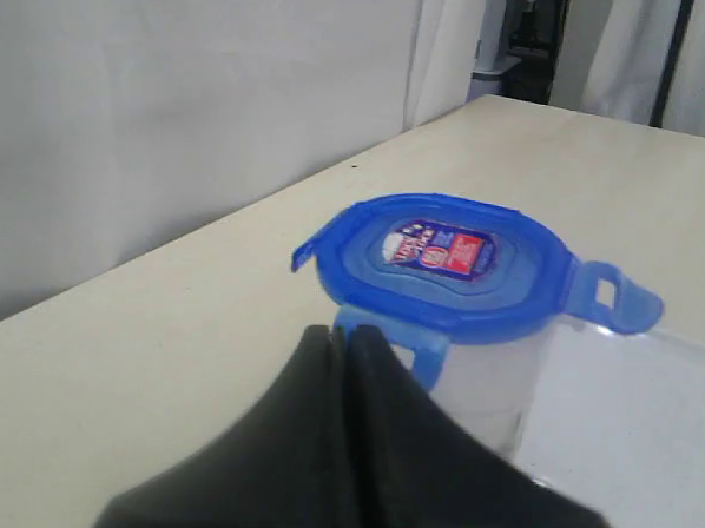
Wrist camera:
Point to a red-and-white sticker, then give the depth in centimeters.
(439, 249), 20.1 cm
How far is the spot at (110, 54) located from the spot at (443, 190)?
37.3 cm
How much is the distance from the spot at (196, 1) to the spot at (619, 507)?
48.4 cm
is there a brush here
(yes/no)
no
Find the distance between the blue lid @ (447, 296) and the camera.
17.7 cm
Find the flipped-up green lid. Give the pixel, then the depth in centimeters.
I can't find the flipped-up green lid in this picture.
